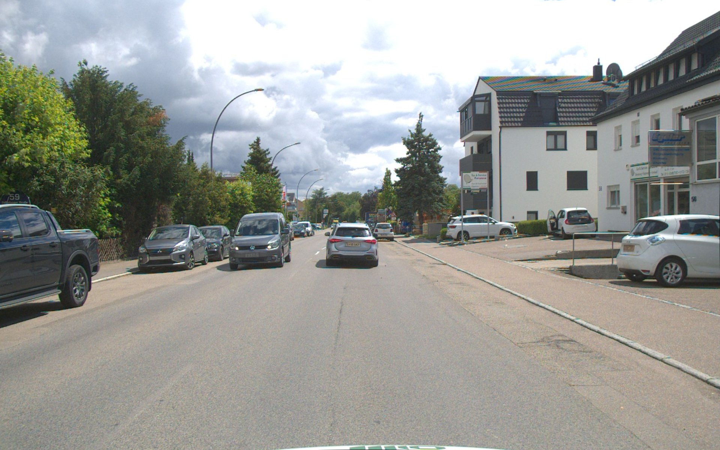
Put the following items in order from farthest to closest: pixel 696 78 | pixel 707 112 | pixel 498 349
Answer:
pixel 696 78 > pixel 707 112 > pixel 498 349

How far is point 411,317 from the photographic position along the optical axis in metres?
10.0

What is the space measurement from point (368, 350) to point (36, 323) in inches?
222

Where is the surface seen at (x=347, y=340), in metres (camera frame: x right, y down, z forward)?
(-0.24, 1.49, 7.91)

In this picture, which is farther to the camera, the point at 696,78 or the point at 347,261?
the point at 696,78

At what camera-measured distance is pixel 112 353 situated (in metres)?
7.13

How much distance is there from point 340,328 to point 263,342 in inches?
55.3

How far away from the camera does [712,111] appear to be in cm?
1804

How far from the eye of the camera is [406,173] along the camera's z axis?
6499 cm

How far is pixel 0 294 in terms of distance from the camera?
354 inches

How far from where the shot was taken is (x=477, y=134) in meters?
47.1

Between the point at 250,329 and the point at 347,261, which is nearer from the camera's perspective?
the point at 250,329

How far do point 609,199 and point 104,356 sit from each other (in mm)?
35322

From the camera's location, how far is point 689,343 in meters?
7.42

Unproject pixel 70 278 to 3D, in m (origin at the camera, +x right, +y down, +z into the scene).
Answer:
(-5.41, 1.00, 11.09)

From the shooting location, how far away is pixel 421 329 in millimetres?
8811

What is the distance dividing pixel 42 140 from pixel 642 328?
1708cm

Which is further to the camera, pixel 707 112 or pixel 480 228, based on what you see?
pixel 480 228

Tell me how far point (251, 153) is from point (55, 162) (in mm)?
60809

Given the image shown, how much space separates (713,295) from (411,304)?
18.8ft

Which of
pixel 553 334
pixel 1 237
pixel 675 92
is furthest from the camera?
pixel 675 92

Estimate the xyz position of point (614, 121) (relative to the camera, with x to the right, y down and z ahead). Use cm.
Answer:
(1483, -567, 3606)

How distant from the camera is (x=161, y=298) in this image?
12.6m
